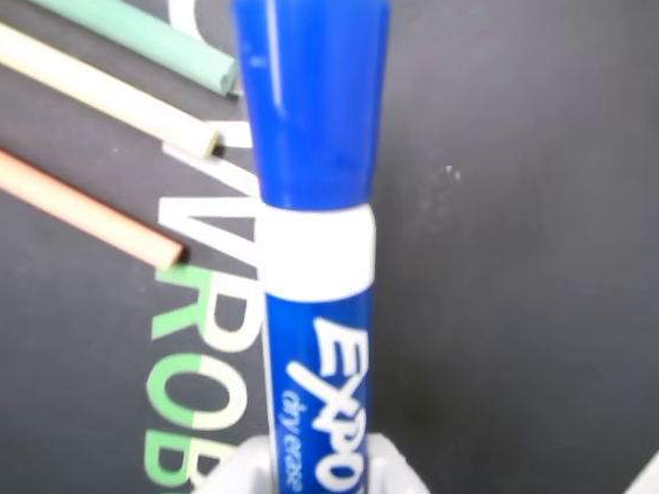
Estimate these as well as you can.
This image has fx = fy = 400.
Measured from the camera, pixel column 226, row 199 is 12.8cm away.
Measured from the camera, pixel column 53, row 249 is 13.7cm away.
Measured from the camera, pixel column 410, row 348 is 14.8cm away.
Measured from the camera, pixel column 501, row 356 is 14.9cm away.
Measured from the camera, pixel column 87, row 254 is 13.7cm away.
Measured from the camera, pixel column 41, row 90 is 11.7cm away.
